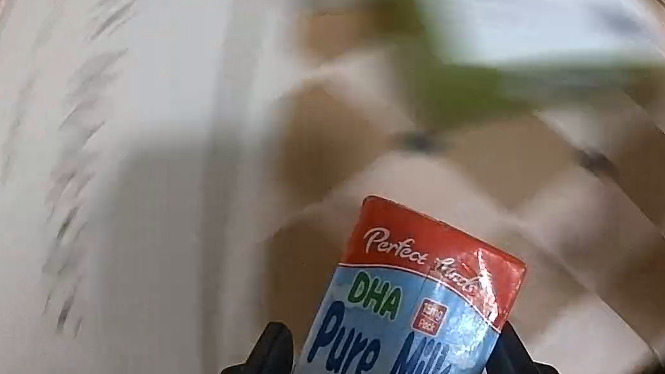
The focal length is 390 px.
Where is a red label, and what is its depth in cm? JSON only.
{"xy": [392, 234], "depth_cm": 9.6}
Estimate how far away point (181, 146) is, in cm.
13.7
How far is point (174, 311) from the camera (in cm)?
13.0
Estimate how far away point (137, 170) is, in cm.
13.5
